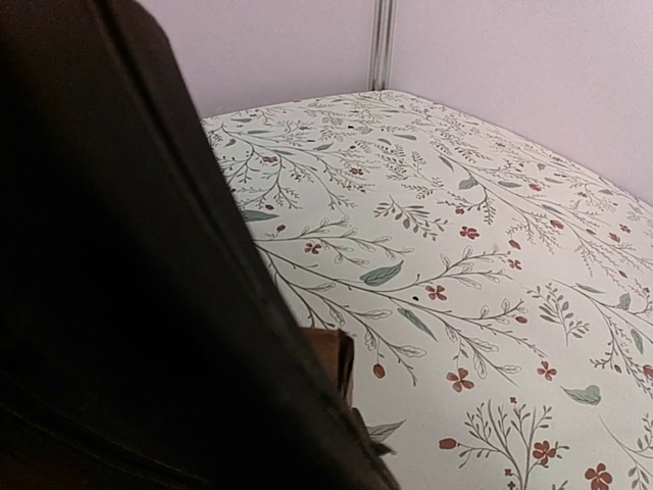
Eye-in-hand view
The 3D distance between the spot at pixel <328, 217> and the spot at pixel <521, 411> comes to 7.5in.
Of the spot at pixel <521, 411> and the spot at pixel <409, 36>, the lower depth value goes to the spot at pixel <521, 411>.
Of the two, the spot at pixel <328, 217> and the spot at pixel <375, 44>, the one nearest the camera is the spot at pixel <328, 217>.
